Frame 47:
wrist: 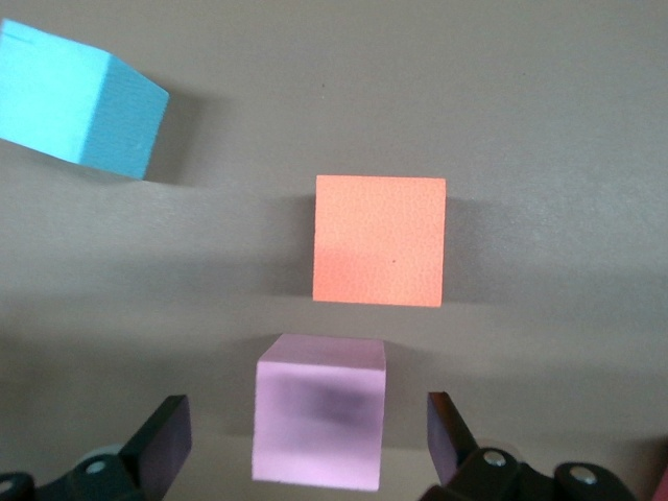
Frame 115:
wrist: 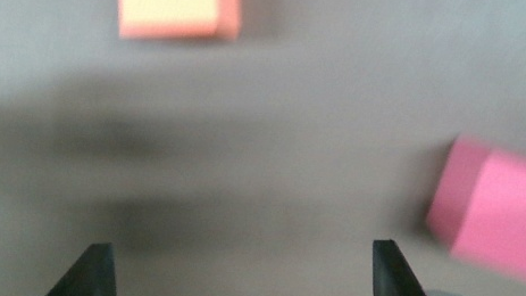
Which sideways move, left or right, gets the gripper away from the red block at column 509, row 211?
left
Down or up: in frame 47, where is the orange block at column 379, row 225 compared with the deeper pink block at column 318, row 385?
up
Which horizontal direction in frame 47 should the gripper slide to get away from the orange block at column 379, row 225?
left
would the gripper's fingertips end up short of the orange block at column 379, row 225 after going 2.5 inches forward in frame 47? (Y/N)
N
